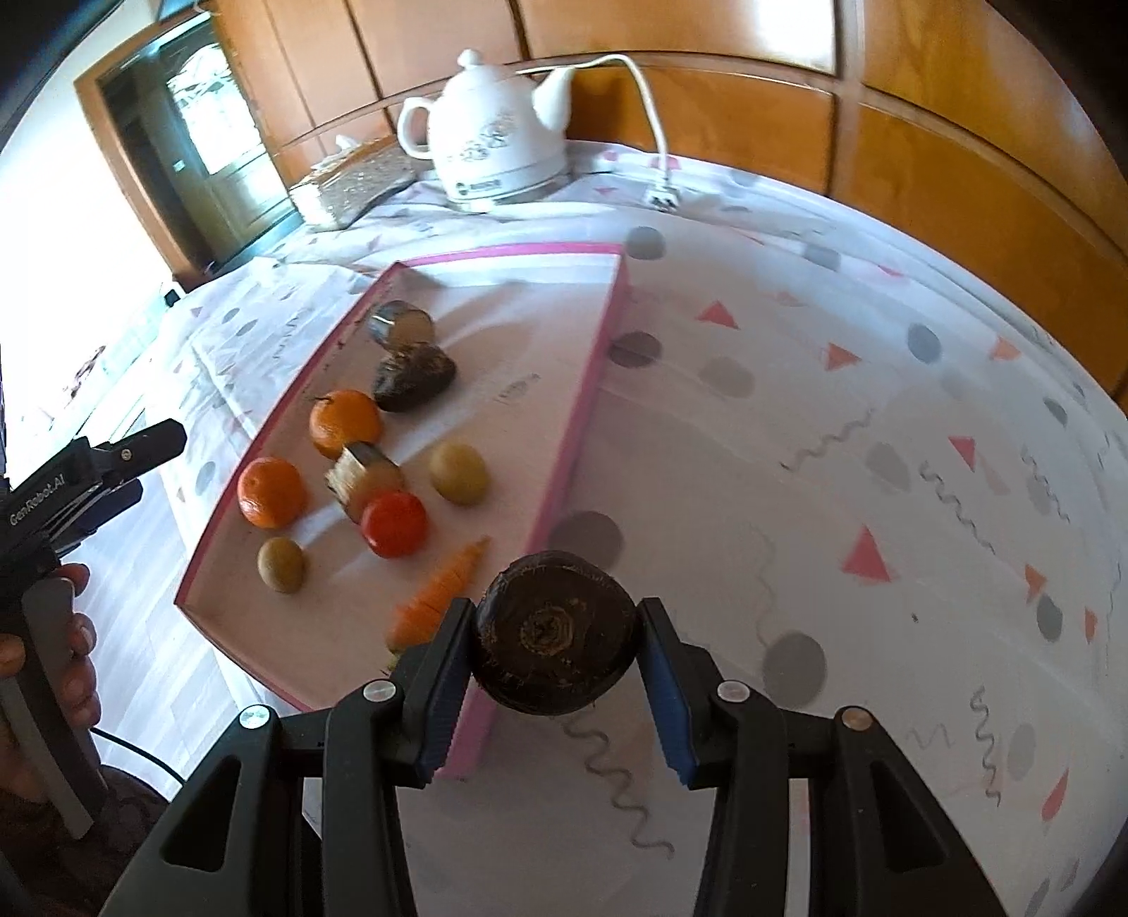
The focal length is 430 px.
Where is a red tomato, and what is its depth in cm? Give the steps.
Location: (393, 523)
Opposite edges: (388, 491), (399, 557)
Size in pixels = √((399 - 388)² + (557 - 491)²) = 67 px
Real size ≈ 2.9 cm
Depth = focal length × real size / size in pixels = 430 × 2.9 / 67 = 18.6 cm
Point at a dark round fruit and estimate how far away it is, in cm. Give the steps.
Location: (558, 632)
Opposite edges: (486, 592), (616, 681)
Size in pixels = √((616 - 486)² + (681 - 592)²) = 158 px
Real size ≈ 4.0 cm
Depth = focal length × real size / size in pixels = 430 × 4.0 / 158 = 10.9 cm
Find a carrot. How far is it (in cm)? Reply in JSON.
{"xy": [417, 618], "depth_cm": 15.7}
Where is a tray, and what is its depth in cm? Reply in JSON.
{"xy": [526, 317], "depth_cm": 27.1}
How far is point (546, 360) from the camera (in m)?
0.245
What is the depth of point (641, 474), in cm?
20.0
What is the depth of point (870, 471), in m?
0.184
